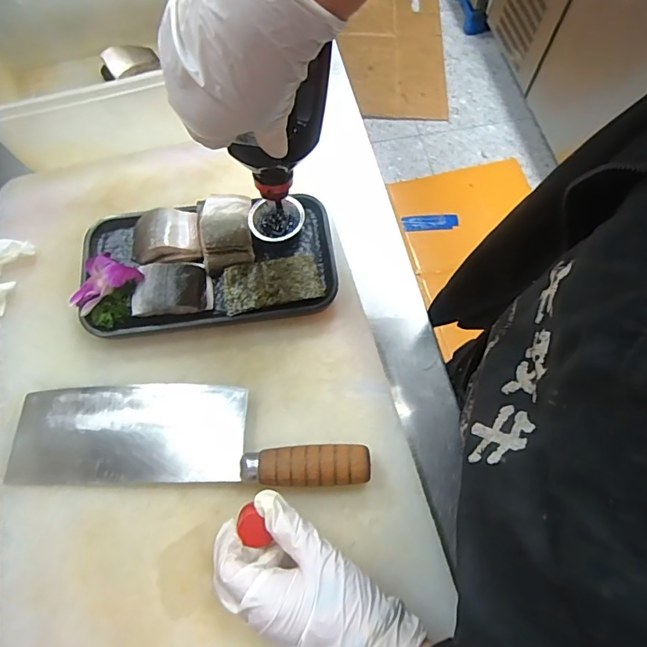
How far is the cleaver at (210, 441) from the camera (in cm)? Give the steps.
Edge pixels: (11, 448), (370, 453)
Actual size ≈ 30.5 cm
Size in the image = sqrt((370 - 11)^2 + (453 - 448)^2) = 359 px
Focal length ≈ 470 px
Distance = focal length * actual size / size in the image = 470 * 30.5 / 359 = 39.9 cm
